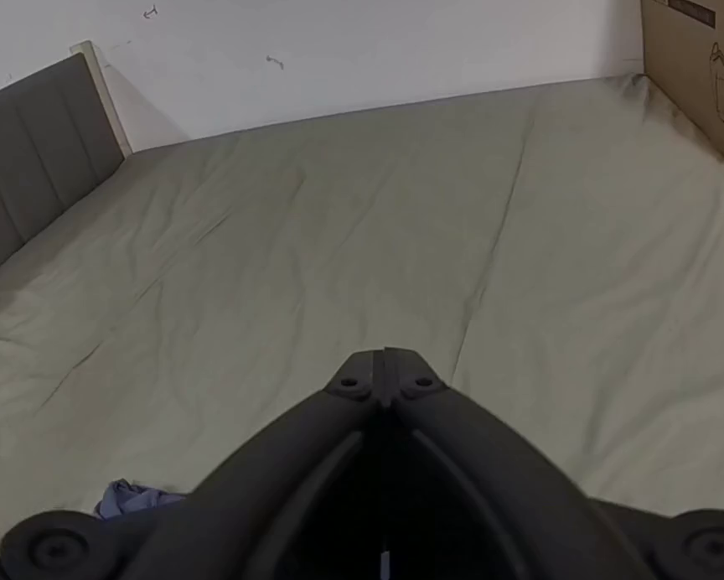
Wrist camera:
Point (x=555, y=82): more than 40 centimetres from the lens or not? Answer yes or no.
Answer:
yes
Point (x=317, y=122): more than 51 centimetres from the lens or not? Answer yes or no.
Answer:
yes
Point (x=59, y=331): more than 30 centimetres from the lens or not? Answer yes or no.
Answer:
yes
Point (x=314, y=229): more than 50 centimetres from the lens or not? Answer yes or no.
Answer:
yes
